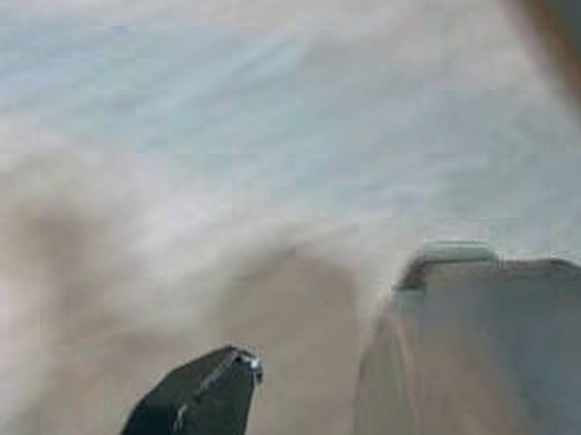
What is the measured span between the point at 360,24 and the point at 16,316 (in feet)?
1.06

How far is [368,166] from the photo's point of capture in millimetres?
596

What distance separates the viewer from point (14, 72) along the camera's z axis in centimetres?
59.9

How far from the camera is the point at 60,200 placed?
0.57m

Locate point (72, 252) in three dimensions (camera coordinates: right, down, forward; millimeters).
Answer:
(-139, 23, 559)

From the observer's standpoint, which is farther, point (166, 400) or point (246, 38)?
point (246, 38)

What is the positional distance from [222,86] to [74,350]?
0.21 m

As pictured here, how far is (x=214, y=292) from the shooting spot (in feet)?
1.82

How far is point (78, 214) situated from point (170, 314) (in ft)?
0.30

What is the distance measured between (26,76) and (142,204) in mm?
121

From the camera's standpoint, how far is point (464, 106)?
62.1 centimetres

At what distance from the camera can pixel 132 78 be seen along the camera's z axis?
1.986 feet

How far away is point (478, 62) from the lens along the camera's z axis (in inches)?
25.09

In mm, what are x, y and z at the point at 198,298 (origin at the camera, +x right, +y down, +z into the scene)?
(-59, 54, 554)

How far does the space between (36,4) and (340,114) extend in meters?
0.23

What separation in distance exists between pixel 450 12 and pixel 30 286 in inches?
14.72

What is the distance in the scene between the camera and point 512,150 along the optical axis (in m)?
0.61

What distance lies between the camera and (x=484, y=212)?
0.59 m

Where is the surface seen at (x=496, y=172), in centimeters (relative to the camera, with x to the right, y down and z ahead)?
(15.6, -3.5, 60.4)

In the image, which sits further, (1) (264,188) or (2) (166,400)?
(1) (264,188)
